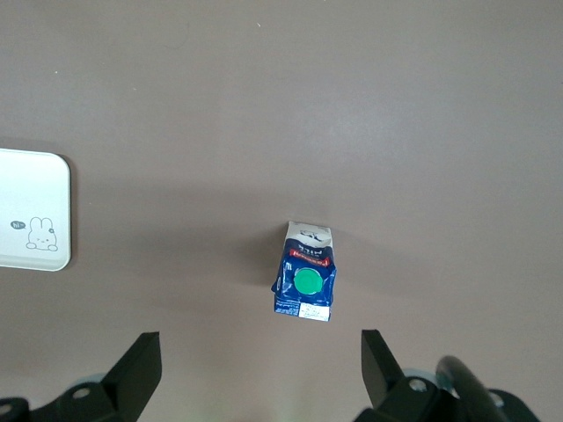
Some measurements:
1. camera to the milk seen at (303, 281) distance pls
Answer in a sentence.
The z-distance from the camera to the milk seen at (303, 281) is 42.0 centimetres.
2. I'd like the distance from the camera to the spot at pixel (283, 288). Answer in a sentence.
Relative to the camera, the spot at pixel (283, 288) sits at a depth of 42.7 centimetres.
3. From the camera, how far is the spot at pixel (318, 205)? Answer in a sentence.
As far as I can tell, the spot at pixel (318, 205) is 60.8 centimetres from the camera.
